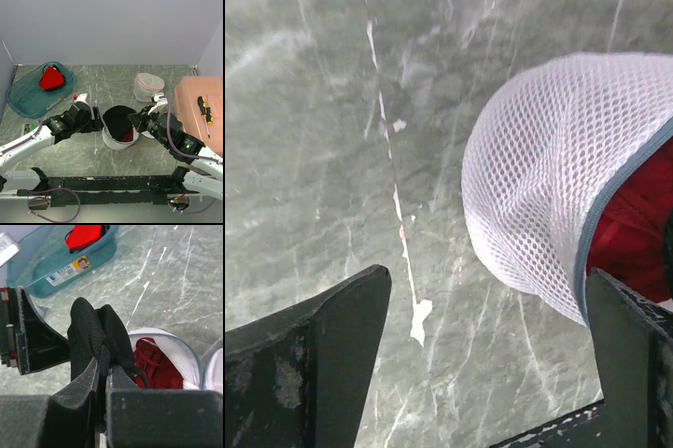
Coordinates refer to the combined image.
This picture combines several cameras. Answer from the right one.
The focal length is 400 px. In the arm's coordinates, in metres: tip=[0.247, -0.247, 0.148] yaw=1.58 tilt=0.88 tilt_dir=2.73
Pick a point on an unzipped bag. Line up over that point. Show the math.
Unzipped bag: at (529, 169)
Going straight down, the gripper lands at: (406, 232)
Offset right in the image ≈ 0.038 m
Offset up in the image ≈ 0.041 m
Image right, in the arm's axes = (cos(yaw), sin(yaw)) = (cos(1.58), sin(1.58)) = (-0.009, 1.000)
Image up, in the arm's axes = (-sin(yaw), cos(yaw)) = (-1.000, -0.009)
Move = offset right * image right + offset up * image up = 0.038 * (-0.009, 1.000) + 0.041 * (-1.000, -0.009) = (-0.041, 0.038) m
Target = tip + move = (0.247, -0.247) + (-0.041, 0.038) = (0.206, -0.209) m
Distance to move = sqrt((-0.041)^2 + 0.038^2) = 0.056 m
Lined up before moving (within 0.02 m)? 0.056 >= 0.02, so no
